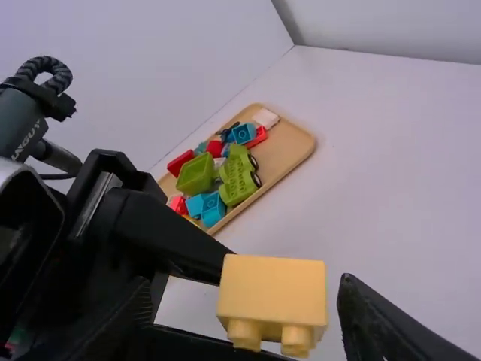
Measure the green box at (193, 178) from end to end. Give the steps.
True span ≈ 7.3 cm
Edges: (177, 188), (215, 167)
Span in pixels = √((215 - 177)² + (188 - 167)²) = 43 px
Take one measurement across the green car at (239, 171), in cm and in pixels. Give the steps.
True span ≈ 7.5 cm
Edges: (219, 187), (255, 159)
Span in pixels = √((255 - 219)² + (187 - 159)²) = 46 px
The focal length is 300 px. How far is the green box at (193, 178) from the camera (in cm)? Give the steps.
Distance = focal length · true span / span in pixels = 300 · 7.3 / 43 = 50.9 cm
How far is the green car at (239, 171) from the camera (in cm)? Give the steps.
Distance = focal length · true span / span in pixels = 300 · 7.5 / 46 = 48.9 cm
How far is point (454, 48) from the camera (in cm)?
40.9
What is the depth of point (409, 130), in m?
0.36
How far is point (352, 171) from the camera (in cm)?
36.5
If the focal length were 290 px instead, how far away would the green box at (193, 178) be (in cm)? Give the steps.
Distance = focal length · true span / span in pixels = 290 · 7.3 / 43 = 49.2 cm
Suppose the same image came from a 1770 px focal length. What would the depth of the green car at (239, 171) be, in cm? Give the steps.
Distance = focal length · true span / span in pixels = 1770 · 7.5 / 46 = 288.6 cm
